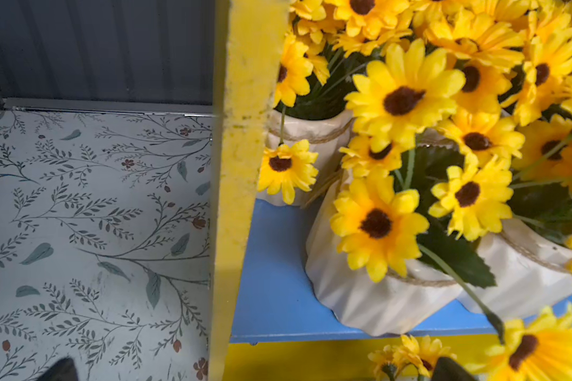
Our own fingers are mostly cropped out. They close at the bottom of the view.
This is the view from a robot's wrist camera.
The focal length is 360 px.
Is the blue board at x=279, y=311 left or right of the robot hand? -> Right!
How far forward, along the gripper's axis, is the blue board at x=279, y=311 from the tips of the jaws (m)? -> 0.107 meters.
pointing at the sunflower pot at x=329, y=134: required horizontal and vertical move
Measure in m. -> I'd say 0.050 meters to the right and 0.002 meters up.
How far back from the lens is the sunflower pot at x=329, y=134 (m)? -> I'd say 0.236 meters.
